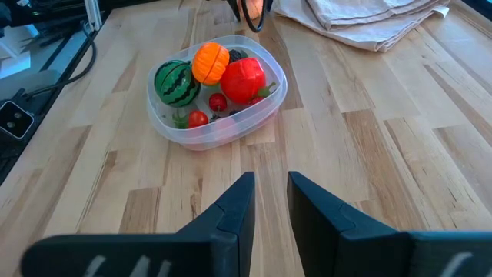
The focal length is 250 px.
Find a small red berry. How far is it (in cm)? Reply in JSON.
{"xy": [217, 102], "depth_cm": 31.5}
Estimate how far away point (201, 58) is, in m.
0.290
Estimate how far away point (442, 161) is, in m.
0.250
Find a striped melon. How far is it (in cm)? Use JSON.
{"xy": [177, 85], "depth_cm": 30.0}
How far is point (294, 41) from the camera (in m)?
0.424
